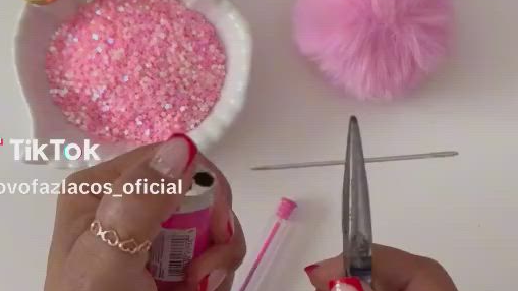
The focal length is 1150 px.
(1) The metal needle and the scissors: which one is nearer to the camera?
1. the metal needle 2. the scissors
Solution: 2
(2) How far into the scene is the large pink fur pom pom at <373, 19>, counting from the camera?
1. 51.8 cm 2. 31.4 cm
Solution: 1
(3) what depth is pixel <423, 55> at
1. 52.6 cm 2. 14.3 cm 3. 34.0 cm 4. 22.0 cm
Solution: 1
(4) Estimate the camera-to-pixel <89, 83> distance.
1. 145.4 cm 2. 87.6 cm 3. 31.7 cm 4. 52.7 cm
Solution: 4
